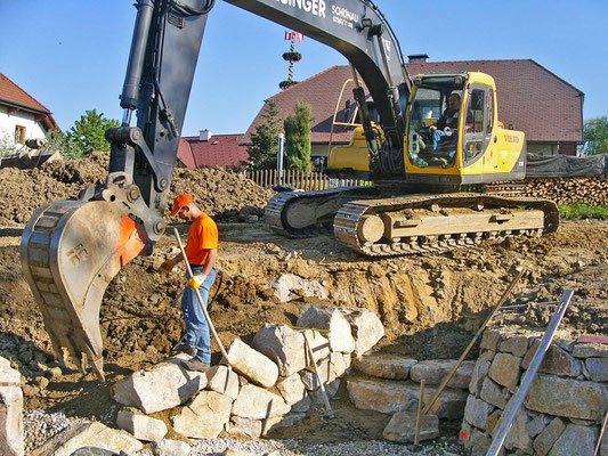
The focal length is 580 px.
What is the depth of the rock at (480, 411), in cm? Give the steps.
Edge pixels: (466, 399), (492, 411)
Actual size ≈ 27.0 cm
Size in pixels = sqrt((492 - 466)^2 + (411 - 399)^2) = 29 px
Depth = focal length * actual size / size in pixels = 580 * 27.0 / 29 = 540.0 cm
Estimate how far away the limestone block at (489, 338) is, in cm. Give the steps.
Edge pixels: (493, 329), (488, 350)
Actual size ≈ 20.9 cm
Size in pixels = sqrt((493 - 488)^2 + (350 - 329)^2) = 22 px
Depth = focal length * actual size / size in pixels = 580 * 20.9 / 22 = 551.0 cm
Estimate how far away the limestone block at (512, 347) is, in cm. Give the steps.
Edge pixels: (499, 346), (528, 346)
Actual size ≈ 26.8 cm
Size in pixels = 528 - 499 = 29 px
Depth = focal length * actual size / size in pixels = 580 * 26.8 / 29 = 536.0 cm
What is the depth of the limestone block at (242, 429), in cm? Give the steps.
Edge pixels: (226, 425), (262, 430)
Actual size ≈ 34.5 cm
Size in pixels = sqrt((262 - 226)^2 + (430 - 425)^2) = 36 px
Depth = focal length * actual size / size in pixels = 580 * 34.5 / 36 = 555.8 cm
